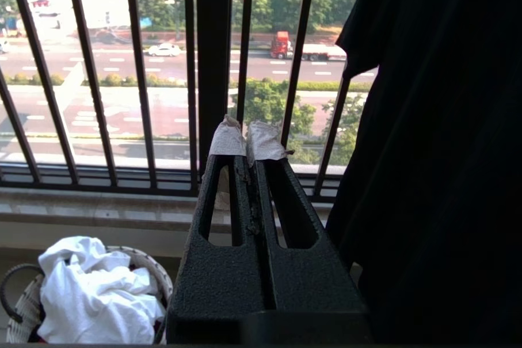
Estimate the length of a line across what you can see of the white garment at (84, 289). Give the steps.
Real span ≈ 27.8 cm
Opposite edges: (41, 289), (157, 290)
Span in the image = √((157 - 41)² + (290 - 289)²) = 116 px
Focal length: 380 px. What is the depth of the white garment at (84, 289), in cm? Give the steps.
Depth = focal length · real span / span in the image = 380 · 27.8 / 116 = 91.1 cm
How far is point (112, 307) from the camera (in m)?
0.832
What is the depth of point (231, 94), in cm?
105.3
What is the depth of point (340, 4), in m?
0.846
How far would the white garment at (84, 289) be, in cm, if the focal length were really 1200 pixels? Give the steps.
Depth = focal length · real span / span in the image = 1200 · 27.8 / 116 = 287.6 cm
